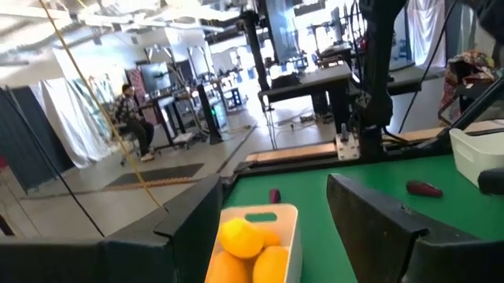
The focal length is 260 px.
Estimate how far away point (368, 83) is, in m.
0.545
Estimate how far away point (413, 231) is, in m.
0.060
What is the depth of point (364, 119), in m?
0.584
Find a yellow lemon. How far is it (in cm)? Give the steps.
Position in the image: (240, 238)
Edge pixels: (231, 254), (249, 222)
Size in pixels = √((249 − 231)² + (254 − 222)²) = 37 px
Actual size ≈ 4.9 cm
Depth = focal length × actual size / size in pixels = 260 × 4.9 / 37 = 34.4 cm
